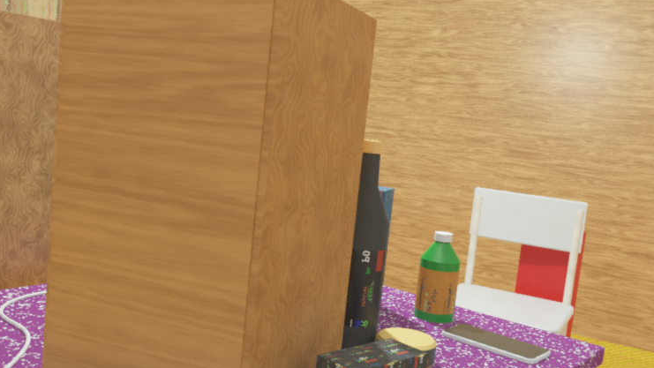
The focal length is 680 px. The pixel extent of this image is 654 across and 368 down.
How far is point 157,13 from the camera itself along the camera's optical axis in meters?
0.664

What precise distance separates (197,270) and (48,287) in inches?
7.61

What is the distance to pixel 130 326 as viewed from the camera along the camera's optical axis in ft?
2.289

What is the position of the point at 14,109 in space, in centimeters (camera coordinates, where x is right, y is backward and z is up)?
(-51.6, -112.6, 12.2)

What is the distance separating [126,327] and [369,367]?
25.4cm

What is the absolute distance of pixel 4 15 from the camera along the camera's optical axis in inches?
43.02

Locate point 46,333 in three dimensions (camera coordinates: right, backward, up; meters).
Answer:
(-0.309, -0.744, -0.164)

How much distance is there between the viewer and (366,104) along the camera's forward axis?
88.1 centimetres

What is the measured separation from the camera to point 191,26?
0.651 metres

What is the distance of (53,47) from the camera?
116.4cm

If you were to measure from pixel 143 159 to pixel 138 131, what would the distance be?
0.028m

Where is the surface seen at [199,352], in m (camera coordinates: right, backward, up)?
(-0.126, -0.669, -0.167)

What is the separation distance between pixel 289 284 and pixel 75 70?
315 millimetres

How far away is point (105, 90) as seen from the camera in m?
0.692

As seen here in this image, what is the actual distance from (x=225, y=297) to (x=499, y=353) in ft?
1.748

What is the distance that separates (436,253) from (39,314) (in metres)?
0.633

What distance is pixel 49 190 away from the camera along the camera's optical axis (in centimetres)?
119.4

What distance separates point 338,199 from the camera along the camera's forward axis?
0.828 metres
